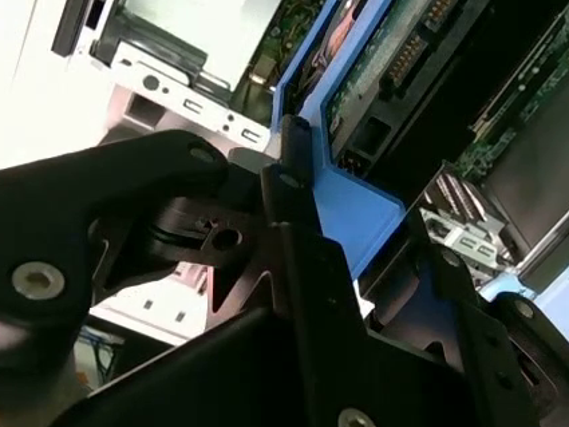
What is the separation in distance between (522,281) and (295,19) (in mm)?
269

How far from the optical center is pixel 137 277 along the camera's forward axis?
105 mm

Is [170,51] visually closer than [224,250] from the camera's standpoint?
No

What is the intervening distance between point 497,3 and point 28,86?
47.1 cm

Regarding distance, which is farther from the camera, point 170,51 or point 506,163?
point 506,163

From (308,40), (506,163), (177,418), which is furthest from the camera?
(506,163)

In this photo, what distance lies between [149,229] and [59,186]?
22mm

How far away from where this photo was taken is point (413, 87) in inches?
4.95

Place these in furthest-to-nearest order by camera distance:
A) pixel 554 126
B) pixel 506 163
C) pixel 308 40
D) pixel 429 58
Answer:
pixel 506 163 > pixel 554 126 > pixel 308 40 > pixel 429 58

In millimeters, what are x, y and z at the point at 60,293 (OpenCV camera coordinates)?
(-29, 10, 70)

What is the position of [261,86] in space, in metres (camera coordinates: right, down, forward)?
(-0.018, -0.102, 0.423)

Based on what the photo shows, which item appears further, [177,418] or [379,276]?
[379,276]

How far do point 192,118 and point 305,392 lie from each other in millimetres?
264

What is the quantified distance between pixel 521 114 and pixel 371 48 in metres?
0.37

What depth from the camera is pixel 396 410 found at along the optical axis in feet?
0.26

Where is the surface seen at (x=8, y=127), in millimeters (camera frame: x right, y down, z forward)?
(-262, -82, 509)

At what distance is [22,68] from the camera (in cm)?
47.8

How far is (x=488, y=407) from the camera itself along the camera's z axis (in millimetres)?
80

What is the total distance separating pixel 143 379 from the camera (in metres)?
0.07

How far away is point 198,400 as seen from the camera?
0.223 feet

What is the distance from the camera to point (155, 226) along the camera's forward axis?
0.10 m

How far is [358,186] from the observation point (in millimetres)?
128

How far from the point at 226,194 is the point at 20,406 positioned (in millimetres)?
56
